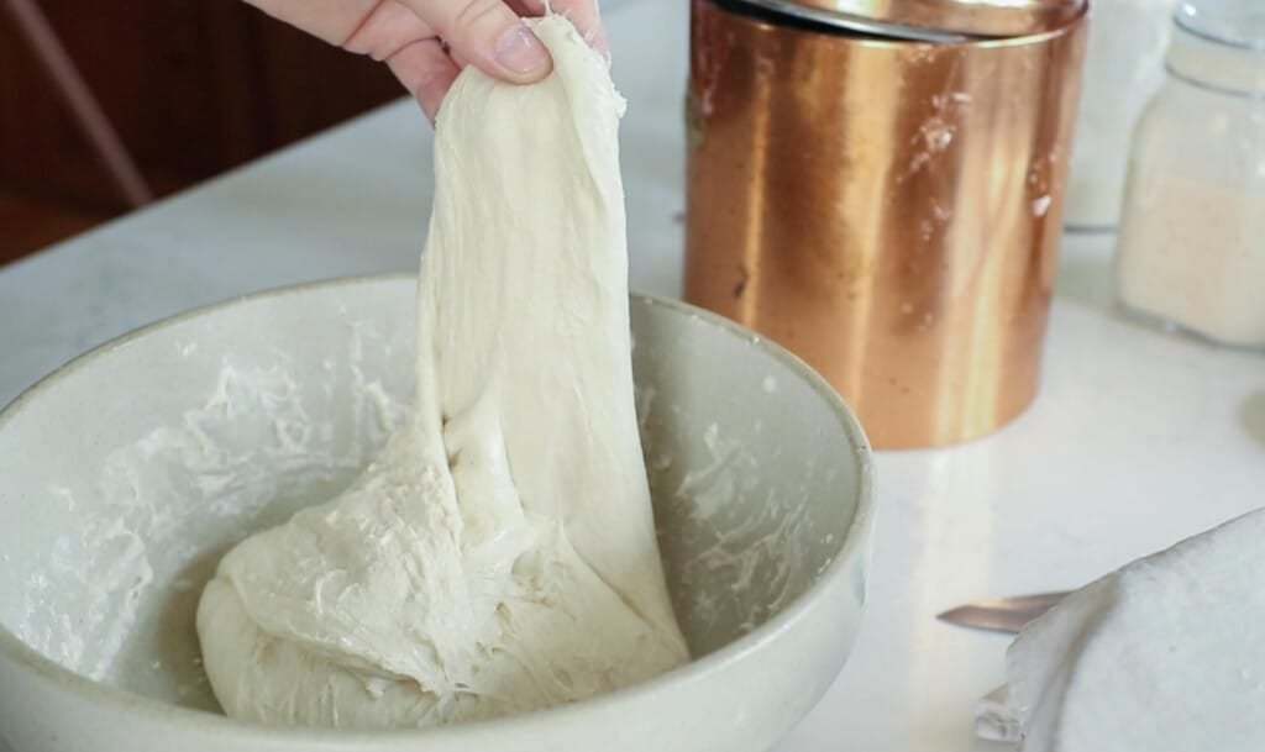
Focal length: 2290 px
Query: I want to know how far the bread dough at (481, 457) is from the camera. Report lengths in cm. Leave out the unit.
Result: 73.7
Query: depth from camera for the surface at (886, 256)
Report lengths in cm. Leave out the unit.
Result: 81.8
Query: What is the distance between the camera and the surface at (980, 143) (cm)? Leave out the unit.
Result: 80.4
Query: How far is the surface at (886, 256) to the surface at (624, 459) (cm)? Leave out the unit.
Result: 14.1
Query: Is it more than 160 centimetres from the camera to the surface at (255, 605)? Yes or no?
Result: no
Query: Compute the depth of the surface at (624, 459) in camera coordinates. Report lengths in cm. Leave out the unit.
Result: 73.9
